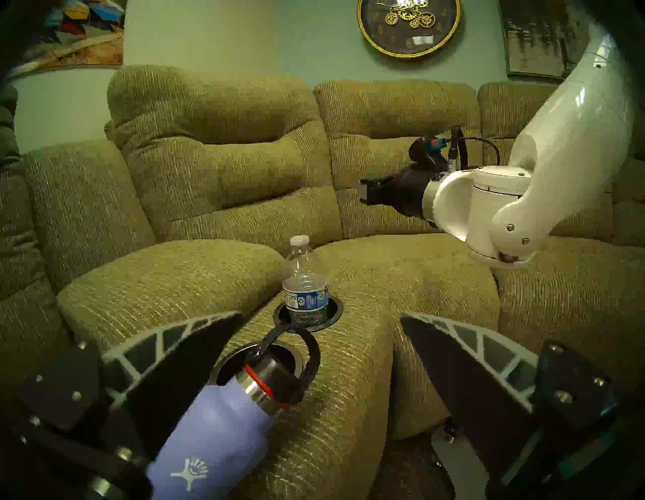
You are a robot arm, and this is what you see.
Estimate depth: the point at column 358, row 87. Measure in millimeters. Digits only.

943

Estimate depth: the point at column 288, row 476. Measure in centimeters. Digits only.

16.7

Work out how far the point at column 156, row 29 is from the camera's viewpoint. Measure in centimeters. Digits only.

80.2

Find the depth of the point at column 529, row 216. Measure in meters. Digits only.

0.187

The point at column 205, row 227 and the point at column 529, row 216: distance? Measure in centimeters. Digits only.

67.9

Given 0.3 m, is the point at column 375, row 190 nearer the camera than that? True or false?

False

